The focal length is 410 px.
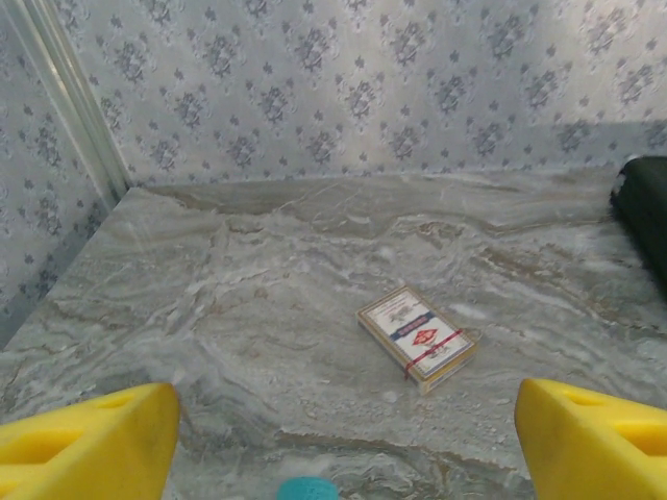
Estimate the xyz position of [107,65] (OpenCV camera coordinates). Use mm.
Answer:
(-297, -239, 521)

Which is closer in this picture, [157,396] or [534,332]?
[157,396]

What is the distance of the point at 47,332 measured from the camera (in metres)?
0.392

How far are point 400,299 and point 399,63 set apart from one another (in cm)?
31.0

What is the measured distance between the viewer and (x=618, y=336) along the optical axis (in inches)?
13.48

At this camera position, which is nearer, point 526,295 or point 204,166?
point 526,295

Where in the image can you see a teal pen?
[294,488]

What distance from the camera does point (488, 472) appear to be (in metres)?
0.269

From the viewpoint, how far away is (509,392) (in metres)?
0.312

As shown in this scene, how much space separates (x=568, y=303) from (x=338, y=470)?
0.254 metres

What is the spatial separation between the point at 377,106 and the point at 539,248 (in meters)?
0.271

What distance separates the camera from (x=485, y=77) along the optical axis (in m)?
0.513

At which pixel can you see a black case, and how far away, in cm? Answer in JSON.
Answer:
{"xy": [646, 203], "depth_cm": 39.8}

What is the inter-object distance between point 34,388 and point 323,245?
0.297 metres

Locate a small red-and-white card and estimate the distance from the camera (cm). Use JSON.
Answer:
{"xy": [417, 338], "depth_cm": 33.5}

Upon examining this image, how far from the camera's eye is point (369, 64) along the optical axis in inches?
20.02

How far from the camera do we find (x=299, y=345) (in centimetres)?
36.0

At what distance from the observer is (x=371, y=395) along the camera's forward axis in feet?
1.045

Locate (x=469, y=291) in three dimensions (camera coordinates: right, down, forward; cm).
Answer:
(12.6, 3.9, 39.5)

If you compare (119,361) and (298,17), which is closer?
(119,361)
